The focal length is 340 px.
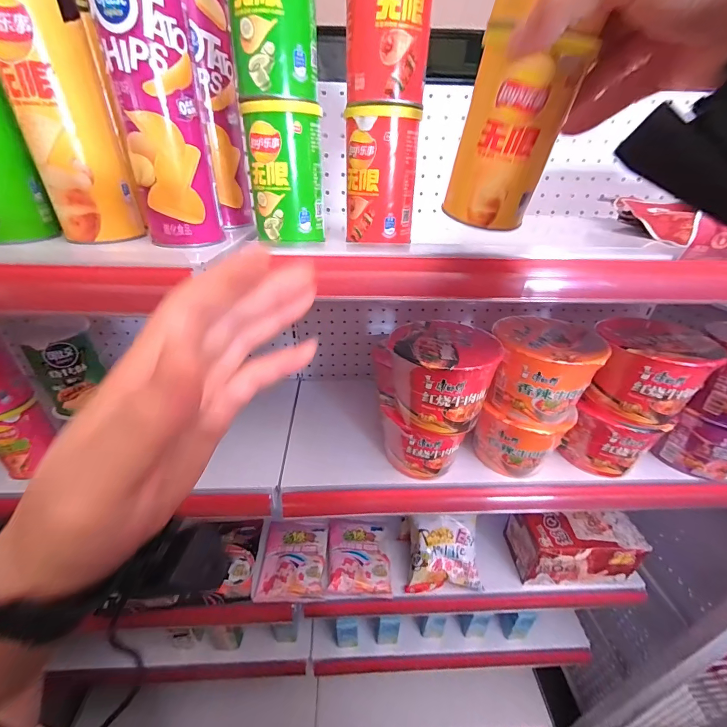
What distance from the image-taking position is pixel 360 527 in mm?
764

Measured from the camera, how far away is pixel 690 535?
699mm

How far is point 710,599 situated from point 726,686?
0.361 meters

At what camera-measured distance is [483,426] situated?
0.507 meters

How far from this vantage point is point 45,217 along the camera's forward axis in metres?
0.326

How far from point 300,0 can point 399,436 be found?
452 millimetres

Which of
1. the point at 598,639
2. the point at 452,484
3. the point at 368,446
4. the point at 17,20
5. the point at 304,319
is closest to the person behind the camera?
the point at 17,20

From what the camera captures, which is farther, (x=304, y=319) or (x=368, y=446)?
(x=304, y=319)

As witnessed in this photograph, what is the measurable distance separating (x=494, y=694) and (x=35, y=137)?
1.655 metres

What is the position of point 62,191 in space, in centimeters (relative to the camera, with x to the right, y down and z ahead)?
(-26.1, -14.9, 29.7)

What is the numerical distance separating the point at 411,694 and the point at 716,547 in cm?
104.3

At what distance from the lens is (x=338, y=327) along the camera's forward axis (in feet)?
2.175

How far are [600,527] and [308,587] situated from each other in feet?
1.865

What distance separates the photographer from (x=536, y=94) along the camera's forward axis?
210 millimetres

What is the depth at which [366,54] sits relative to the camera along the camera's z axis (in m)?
0.264

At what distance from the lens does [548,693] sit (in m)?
1.092

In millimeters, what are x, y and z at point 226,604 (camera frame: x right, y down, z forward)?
(-257, 452, 641)

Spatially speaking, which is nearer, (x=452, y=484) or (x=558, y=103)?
(x=558, y=103)

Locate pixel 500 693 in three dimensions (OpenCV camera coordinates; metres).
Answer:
(0.442, 1.061, 1.099)

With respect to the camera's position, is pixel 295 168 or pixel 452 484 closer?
pixel 295 168

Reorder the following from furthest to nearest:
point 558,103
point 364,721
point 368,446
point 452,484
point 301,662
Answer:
point 364,721 > point 301,662 > point 368,446 > point 452,484 > point 558,103

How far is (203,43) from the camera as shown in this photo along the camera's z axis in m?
0.320

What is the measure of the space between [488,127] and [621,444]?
1.446 feet
